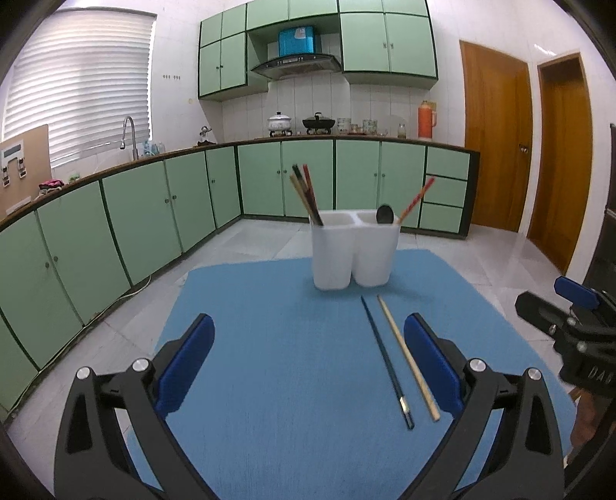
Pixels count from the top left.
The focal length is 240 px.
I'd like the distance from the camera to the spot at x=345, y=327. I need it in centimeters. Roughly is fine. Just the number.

33

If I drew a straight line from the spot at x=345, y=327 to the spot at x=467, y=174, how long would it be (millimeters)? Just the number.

1813

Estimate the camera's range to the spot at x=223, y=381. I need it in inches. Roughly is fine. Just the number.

10

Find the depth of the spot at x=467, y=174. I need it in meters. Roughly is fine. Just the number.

1.49

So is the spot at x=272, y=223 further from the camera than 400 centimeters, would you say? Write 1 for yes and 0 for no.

0

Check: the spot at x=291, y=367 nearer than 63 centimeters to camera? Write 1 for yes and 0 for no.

1

